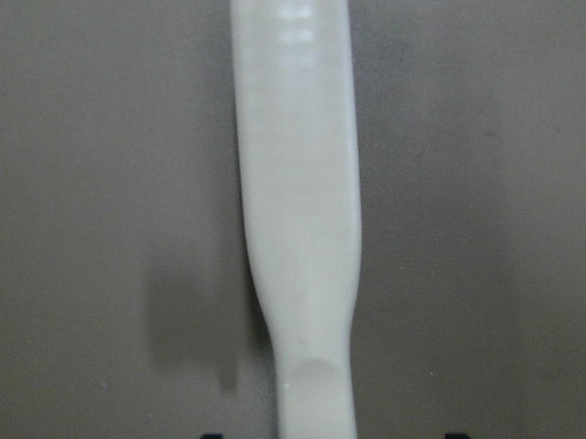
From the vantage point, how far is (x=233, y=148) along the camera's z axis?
196mm

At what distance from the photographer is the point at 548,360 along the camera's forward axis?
0.190 meters

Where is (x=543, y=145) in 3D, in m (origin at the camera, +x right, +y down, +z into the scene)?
(0.114, -0.033, 0.194)

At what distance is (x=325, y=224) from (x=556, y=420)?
0.145m

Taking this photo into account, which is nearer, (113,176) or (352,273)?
(352,273)

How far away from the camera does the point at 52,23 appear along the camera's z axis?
20.0 centimetres

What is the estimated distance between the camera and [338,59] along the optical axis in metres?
0.151

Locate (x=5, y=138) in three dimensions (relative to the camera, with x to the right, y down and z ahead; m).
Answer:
(-0.135, -0.037, 0.198)

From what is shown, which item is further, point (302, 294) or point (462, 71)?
point (462, 71)

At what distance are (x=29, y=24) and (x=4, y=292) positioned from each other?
0.127m

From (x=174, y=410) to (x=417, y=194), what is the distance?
0.485 feet

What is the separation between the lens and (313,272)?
145mm

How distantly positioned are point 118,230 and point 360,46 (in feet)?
0.463

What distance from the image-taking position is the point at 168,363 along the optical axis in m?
0.192

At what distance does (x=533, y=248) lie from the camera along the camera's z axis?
19.2cm

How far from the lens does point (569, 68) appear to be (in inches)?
7.70

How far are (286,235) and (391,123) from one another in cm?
8.4

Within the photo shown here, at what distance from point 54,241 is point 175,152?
7.0 centimetres

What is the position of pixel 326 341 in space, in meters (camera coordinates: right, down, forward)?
(0.011, 0.042, 0.144)

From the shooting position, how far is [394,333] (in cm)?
19.2
